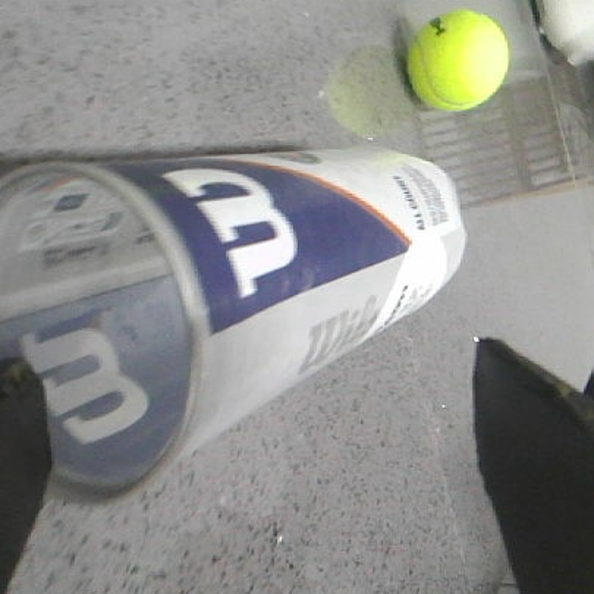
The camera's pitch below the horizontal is 30°.
